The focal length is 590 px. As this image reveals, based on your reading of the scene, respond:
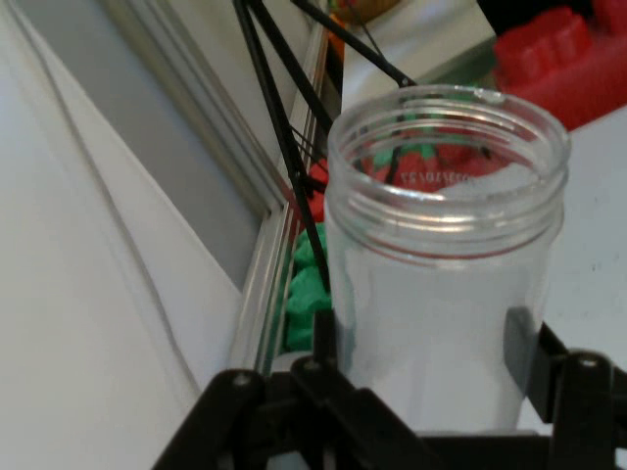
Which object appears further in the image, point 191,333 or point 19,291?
point 191,333

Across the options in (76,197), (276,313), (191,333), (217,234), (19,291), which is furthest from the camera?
(217,234)

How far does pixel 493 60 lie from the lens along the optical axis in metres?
1.265

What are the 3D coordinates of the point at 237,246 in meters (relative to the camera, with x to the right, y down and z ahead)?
(-0.137, 0.020, 1.072)

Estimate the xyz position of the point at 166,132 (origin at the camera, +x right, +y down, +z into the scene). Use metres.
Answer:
(-0.249, -0.175, 1.008)

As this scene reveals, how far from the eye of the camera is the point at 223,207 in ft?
3.577

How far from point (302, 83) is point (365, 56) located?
0.352ft

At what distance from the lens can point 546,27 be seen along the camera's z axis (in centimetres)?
85.7

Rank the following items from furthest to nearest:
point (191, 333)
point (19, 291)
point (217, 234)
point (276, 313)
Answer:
point (217, 234) > point (276, 313) > point (191, 333) > point (19, 291)

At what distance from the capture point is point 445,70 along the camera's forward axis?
129.9 centimetres

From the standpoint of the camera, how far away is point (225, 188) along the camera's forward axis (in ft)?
3.722

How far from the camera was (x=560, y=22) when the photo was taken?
850 mm

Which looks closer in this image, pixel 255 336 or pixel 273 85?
pixel 255 336

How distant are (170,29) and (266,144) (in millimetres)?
404

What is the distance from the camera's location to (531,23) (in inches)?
35.37

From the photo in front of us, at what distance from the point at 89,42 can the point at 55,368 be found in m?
0.532

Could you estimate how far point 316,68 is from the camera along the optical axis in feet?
6.837

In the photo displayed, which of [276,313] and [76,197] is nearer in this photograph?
[76,197]

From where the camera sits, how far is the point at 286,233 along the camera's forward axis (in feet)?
3.655

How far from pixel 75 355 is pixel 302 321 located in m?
0.374

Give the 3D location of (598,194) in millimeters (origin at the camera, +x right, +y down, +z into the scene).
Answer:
(324, -47, 681)

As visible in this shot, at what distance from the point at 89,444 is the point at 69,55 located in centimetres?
54.1

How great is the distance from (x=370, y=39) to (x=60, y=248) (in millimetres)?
1345
